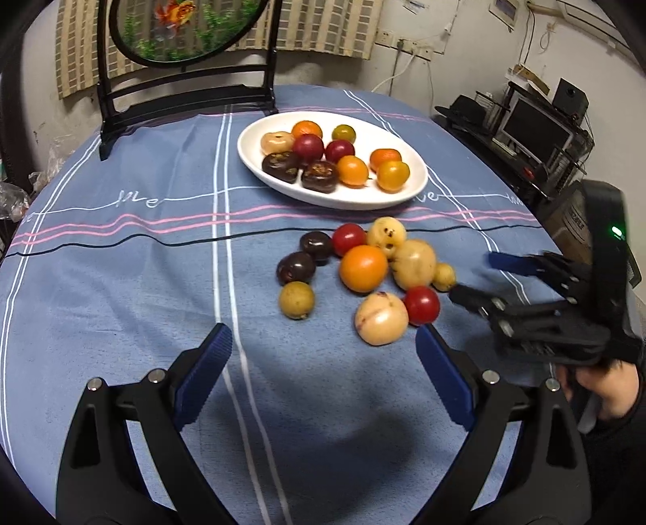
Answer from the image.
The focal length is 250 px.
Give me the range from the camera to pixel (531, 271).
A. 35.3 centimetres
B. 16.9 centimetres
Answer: B
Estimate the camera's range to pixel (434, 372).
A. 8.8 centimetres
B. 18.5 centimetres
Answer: A
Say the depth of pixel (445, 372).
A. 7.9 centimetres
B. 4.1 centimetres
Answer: A
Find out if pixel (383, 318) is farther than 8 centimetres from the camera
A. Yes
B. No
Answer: A
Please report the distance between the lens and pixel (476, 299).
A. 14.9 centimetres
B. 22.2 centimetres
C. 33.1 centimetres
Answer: A
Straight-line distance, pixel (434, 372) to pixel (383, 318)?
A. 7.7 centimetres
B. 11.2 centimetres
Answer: A
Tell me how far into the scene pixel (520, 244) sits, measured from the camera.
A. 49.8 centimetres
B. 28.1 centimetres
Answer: B
